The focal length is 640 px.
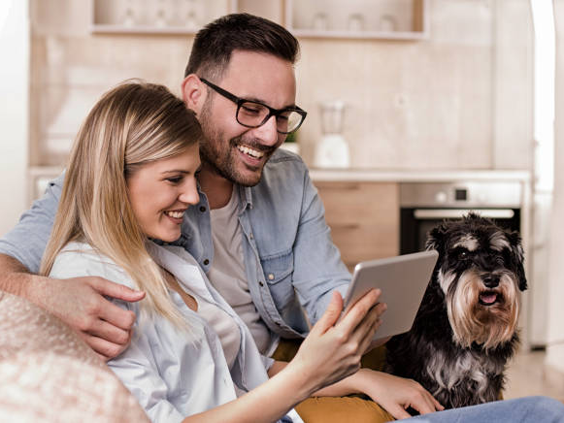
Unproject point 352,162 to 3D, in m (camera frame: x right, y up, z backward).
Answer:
(0.47, 0.33, -4.28)

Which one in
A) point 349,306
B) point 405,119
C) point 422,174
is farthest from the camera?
point 405,119

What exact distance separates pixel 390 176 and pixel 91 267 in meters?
2.67

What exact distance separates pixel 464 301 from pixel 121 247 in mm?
740

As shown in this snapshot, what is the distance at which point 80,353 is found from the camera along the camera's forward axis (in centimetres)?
88

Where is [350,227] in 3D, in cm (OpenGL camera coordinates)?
(39, -9, -365)

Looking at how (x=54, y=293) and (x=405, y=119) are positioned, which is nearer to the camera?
(x=54, y=293)

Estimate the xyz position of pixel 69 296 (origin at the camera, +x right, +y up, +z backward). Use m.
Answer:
(-0.34, -0.14, -1.03)

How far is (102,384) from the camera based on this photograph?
0.87 metres

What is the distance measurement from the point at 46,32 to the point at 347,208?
219 centimetres

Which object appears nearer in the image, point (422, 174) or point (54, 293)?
point (54, 293)

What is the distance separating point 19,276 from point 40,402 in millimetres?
419

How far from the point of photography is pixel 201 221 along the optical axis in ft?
4.99

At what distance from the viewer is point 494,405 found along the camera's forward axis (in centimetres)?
104

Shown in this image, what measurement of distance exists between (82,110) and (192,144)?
310 centimetres

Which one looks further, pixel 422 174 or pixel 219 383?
pixel 422 174

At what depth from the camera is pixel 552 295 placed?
9.27 ft

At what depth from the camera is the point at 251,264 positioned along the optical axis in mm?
1617

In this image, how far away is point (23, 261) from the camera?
4.41 ft

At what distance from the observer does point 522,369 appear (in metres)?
3.29

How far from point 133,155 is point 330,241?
2.27 feet

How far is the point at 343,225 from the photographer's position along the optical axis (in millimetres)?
3649

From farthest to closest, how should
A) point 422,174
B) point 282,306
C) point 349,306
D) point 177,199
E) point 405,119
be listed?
point 405,119, point 422,174, point 282,306, point 177,199, point 349,306
